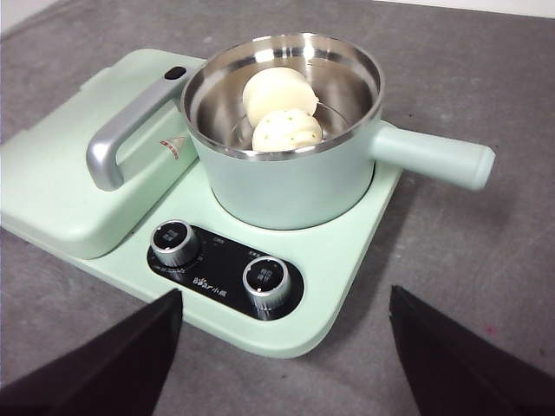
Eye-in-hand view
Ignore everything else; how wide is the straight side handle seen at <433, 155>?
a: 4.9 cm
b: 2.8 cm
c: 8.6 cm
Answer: b
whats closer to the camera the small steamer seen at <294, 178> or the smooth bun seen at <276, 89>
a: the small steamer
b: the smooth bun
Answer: a
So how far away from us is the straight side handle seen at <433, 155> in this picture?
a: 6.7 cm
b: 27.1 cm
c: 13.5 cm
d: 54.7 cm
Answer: b
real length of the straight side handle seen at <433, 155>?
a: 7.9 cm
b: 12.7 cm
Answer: a
